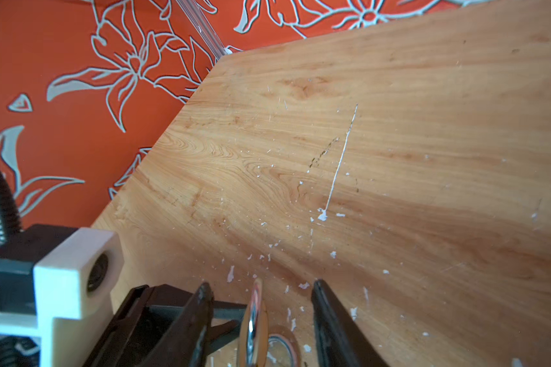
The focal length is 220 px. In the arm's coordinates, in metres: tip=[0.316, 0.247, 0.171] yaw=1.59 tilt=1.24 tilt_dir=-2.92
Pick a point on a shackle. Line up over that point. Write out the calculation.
Shackle: at (254, 316)
Going straight down, the gripper lands at: (347, 330)
Gap right in the picture ≈ -0.012 m
Gap up in the picture ≈ -0.007 m (as if seen from straight overhead; perspective puts the point's pixel above the landing spot)
Picture right, in the arm's axes = (cos(yaw), sin(yaw)) = (cos(1.59), sin(1.59)) = (-0.019, 1.000)
Picture up, in the arm's axes = (-sin(yaw), cos(yaw)) = (-1.000, -0.019)
Move = gap right * picture right + gap up * picture up = -0.012 * (-0.019, 1.000) + (-0.007) * (-1.000, -0.019) = (0.007, -0.012) m
Goal = tip + move = (0.316, 0.247) + (0.007, -0.012) = (0.323, 0.235) m
Distance to move = sqrt(0.007^2 + (-0.012)^2) = 0.014 m
Lined up already (within 0.02 m)? 0.014 < 0.02, so yes
